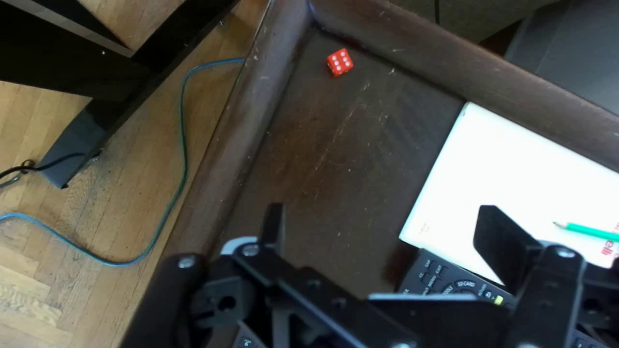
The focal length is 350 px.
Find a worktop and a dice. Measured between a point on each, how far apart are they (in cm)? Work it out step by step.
Worktop: at (329, 160), depth: about 29.0 cm
Dice: at (340, 62), depth: about 27.0 cm
Offset in the image plane: about 7.4 cm
Depth offset = 29.0 - 27.0 = 2.0 cm
Distance = sqrt(offset in the image plane^2 + depth offset^2) = sqrt(7.4^2 + 2.0^2) = 7.7 cm
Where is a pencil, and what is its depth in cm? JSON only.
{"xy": [587, 231], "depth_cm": 29.3}
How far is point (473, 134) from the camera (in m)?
0.29
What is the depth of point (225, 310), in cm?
11.5
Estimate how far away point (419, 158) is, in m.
0.29
